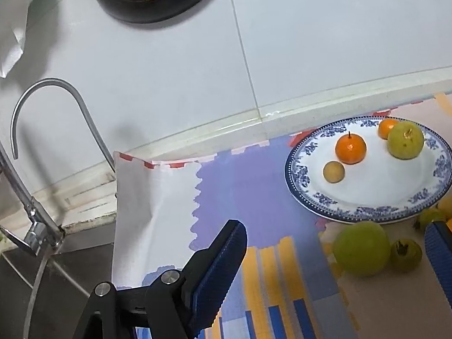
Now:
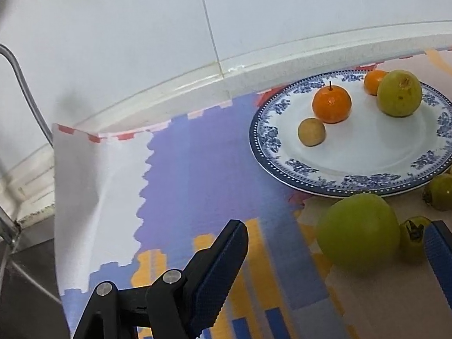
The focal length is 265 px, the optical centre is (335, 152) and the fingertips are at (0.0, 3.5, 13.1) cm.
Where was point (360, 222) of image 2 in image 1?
[364, 241]
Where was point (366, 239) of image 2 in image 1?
[367, 253]
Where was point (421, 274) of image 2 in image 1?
[406, 279]
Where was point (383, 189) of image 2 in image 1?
[384, 218]
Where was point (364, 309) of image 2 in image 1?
[363, 302]
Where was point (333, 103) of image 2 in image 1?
[351, 149]
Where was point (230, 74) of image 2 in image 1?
[267, 118]
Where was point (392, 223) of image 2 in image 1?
[385, 243]
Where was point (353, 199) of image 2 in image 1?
[360, 224]
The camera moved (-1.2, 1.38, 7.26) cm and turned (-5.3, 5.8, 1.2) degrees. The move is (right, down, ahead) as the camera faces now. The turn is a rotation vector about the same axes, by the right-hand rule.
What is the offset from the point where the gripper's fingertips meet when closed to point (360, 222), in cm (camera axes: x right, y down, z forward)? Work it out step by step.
In image 1: (364, 241)
Lens distortion: too large to triangulate
Depth by eye ≈ 13.8 cm
Right of the camera = (x - centre x) * depth / focal length = (360 - 335) * 13.8 / 265 = 1.3 cm
Down from the camera = (y - centre y) * depth / focal length = (222 - 152) * 13.8 / 265 = 3.6 cm
Offset = (right, down, depth) - fingertips = (1.3, 3.6, 13.8) - (0.0, 3.5, 13.1) = (1.3, 0.1, 0.7) cm
If I closed now, would that point be between the fingertips? maybe
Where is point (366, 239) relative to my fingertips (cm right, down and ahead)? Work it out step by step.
In image 1: (367, 253)
Lens distortion: small
With the camera's turn undone = (367, 253) rotated by (5.3, -5.8, -1.2) degrees = (341, 225)
Disparity in x = 341 - 366 = -25 px
Pixels from centre = 341 - 335 = 6 px
Depth = (focal length * move right - pixels from centre * move ahead) / disparity = (265 * (-1.2) - 6 * 7.26) / (-25) = (-318 - 43.56) / (-25) = -361.56 / (-25) = 14.5 cm
Right of the camera ≈ 1.8 cm
Down from the camera ≈ 5.0 cm
Offset = (right, down, depth) - fingertips = (1.8, 5.0, 14.5) - (0.0, 3.5, 13.1) = (1.8, 1.5, 1.4) cm
If I closed now, would that point be between the fingertips? maybe
